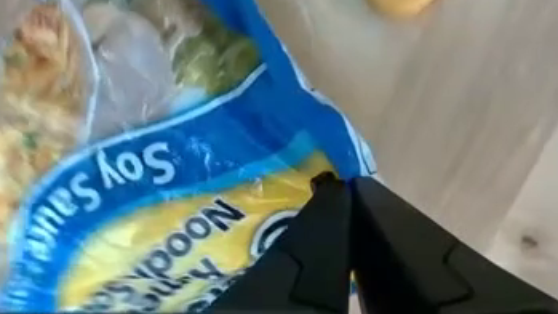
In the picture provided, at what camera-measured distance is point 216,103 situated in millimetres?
122

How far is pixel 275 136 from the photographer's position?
11.9 cm

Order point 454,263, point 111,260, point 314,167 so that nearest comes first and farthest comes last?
point 454,263, point 314,167, point 111,260

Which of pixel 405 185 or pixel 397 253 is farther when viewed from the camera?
pixel 405 185

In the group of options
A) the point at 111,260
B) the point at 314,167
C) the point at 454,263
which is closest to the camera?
the point at 454,263

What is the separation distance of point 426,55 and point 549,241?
6.2cm

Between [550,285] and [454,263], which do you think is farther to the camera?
[550,285]

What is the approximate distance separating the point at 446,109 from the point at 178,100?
0.07 metres

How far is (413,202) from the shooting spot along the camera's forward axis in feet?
0.49

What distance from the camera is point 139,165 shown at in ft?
0.43

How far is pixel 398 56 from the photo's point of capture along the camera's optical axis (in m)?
0.14

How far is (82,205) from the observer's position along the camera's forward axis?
0.14m

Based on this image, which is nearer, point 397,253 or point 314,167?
point 397,253

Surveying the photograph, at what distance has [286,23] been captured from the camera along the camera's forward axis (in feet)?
0.49

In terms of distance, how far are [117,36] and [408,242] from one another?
8.7cm

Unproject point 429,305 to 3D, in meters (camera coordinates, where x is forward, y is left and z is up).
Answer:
(0.063, -0.018, -0.018)

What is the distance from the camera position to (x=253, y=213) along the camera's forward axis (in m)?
0.12

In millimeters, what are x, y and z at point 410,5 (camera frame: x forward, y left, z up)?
(134, -35, 40)

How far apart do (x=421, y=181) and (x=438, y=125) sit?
0.02 m

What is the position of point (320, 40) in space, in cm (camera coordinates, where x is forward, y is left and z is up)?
(14.7, -1.2, 3.3)

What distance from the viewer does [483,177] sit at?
0.14 metres

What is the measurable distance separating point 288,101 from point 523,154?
2.76 inches

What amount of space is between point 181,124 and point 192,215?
0.02 metres
